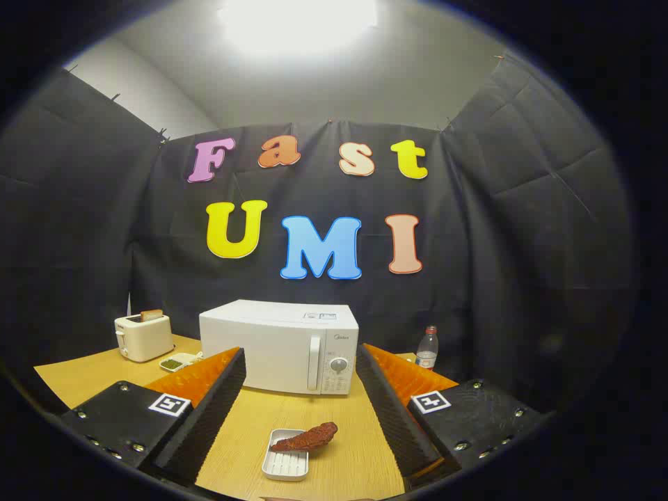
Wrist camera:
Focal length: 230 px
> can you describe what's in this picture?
a gripper reaches toward a wooden table with a white microwave, a toaster, a bottle and a small dish of food, in front of a black curtain with colourful letters on it.
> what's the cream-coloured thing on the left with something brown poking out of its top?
a toaster
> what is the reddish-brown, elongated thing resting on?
it's resting on a small white dish on the table.
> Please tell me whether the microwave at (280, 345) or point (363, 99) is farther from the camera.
Point (363, 99) lies farther out.
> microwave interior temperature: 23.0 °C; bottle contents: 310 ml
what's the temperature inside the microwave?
23.0 °C
